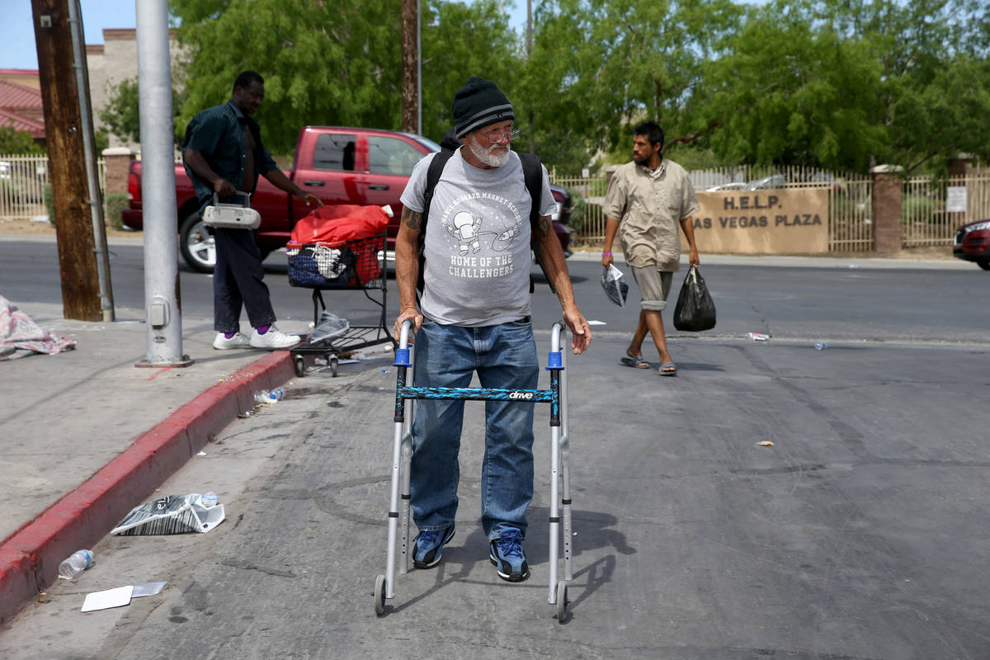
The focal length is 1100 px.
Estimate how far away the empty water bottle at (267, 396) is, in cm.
759.8
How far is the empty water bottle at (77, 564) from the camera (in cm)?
434.0
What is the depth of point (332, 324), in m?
8.984
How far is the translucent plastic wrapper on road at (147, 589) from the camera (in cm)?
409.0
